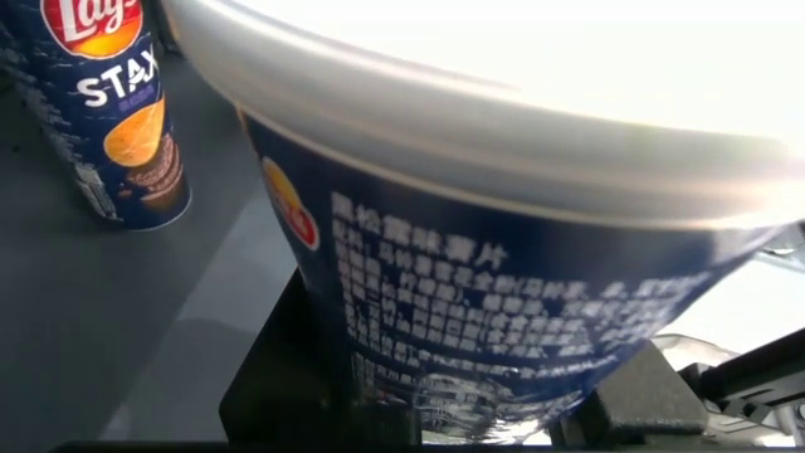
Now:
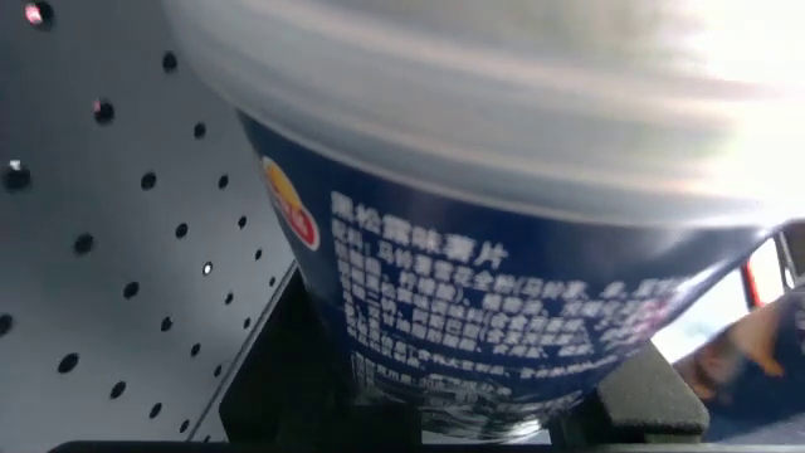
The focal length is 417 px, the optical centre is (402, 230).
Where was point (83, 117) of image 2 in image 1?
out of view
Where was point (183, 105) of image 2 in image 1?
out of view
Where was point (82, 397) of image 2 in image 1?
out of view
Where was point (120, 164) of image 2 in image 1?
out of view
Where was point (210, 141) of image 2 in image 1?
out of view
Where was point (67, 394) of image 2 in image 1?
out of view
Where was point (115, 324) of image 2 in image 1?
out of view
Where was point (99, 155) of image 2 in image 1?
out of view
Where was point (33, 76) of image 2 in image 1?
out of view
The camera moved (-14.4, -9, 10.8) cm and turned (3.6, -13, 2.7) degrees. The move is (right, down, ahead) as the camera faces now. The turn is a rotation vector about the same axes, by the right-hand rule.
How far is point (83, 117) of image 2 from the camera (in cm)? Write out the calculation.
Same point in image 1: out of view, so can't triangulate
Depth by eye: about 10.8 cm
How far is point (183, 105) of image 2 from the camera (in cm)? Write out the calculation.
Same point in image 1: out of view, so can't triangulate
Depth by eye: about 14.0 cm
